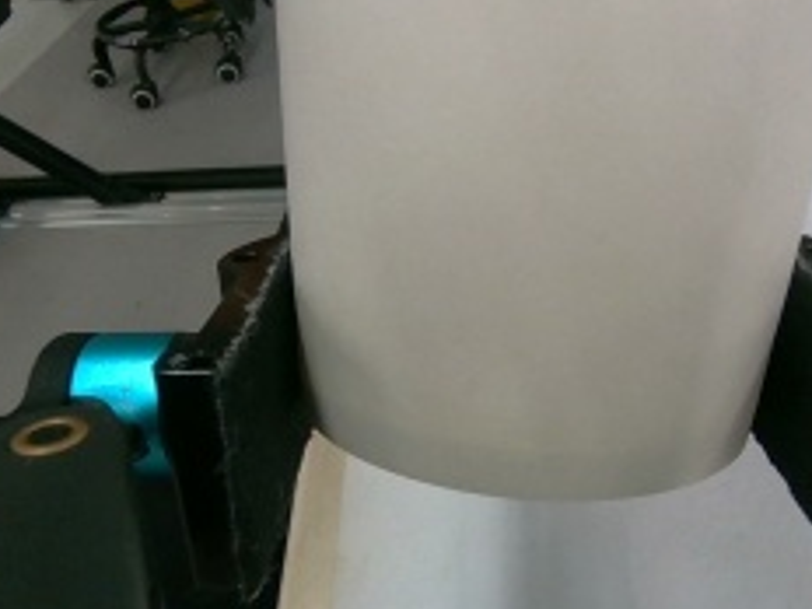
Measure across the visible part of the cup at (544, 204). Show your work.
Physical span ≈ 5.6 cm
Opposite edges: (292, 204), (806, 204)
Span in the image = 806 - 292 = 514 px
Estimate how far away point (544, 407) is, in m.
0.08
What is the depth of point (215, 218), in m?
1.54
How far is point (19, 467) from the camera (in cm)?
6.5
